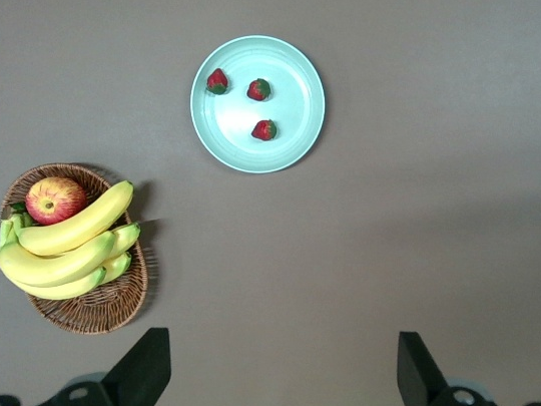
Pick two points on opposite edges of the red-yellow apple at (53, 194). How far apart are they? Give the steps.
Actual size: about 6.5 cm
Opposite edges: (44, 178), (66, 218)
Apparent size = sqrt((66 - 44)^2 + (218 - 178)^2) = 46 px
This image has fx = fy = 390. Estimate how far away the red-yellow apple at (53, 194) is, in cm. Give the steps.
Depth = focal length * actual size / apparent size = 390 * 6.5 / 46 = 55.1 cm
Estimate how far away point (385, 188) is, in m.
0.62
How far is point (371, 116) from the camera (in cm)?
59.8
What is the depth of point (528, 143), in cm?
60.4
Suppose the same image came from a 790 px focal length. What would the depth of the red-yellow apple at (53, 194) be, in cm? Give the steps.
Depth = focal length * actual size / apparent size = 790 * 6.5 / 46 = 111.6 cm
